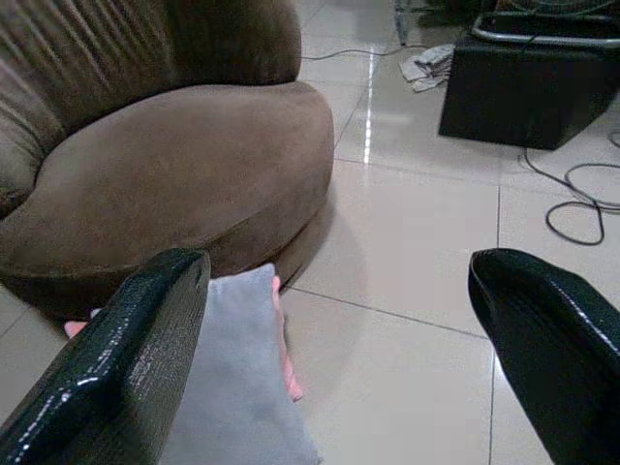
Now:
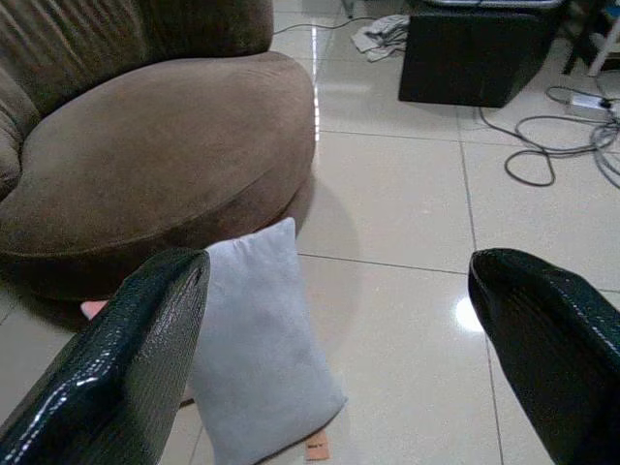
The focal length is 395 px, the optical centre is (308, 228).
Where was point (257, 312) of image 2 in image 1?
[218, 362]
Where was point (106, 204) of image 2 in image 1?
[92, 231]
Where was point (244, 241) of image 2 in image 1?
[218, 285]
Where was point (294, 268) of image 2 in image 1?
[268, 319]
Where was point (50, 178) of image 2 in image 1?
[51, 199]
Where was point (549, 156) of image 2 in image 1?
[601, 210]
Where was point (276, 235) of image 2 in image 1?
[250, 282]
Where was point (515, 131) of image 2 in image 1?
[565, 178]
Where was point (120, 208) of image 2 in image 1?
[104, 236]
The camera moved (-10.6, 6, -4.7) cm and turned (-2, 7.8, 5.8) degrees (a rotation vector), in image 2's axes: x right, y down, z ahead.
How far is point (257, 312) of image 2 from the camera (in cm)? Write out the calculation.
In image 1: (218, 362)
Lens distortion: small
With the camera's turn undone = (218, 362) rotated by (2, -7.8, -5.8) degrees = (175, 363)
Shift in x = 175 − 257 = -82 px
Pixels from centre = 175 − 308 = -133 px
Depth = (focal length × move right − pixels from centre × move ahead) / shift = (395 × (-10.6) − (-133) × (-4.7)) / (-82) = (-4187 − 625.1) / (-82) = -4812.1 / (-82) = 58.7 cm
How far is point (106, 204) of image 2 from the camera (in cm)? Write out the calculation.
In image 1: (92, 231)
Lens distortion: small
With the camera's turn undone = (92, 231) rotated by (2, -7.8, -5.8) degrees = (17, 244)
Shift in x = 17 − 106 = -89 px
Pixels from centre = 17 − 308 = -291 px
Depth = (focal length × move right − pixels from centre × move ahead) / shift = (395 × (-10.6) − (-291) × (-4.7)) / (-89) = (-4187 − 1367.7) / (-89) = -5554.7 / (-89) = 62.4 cm
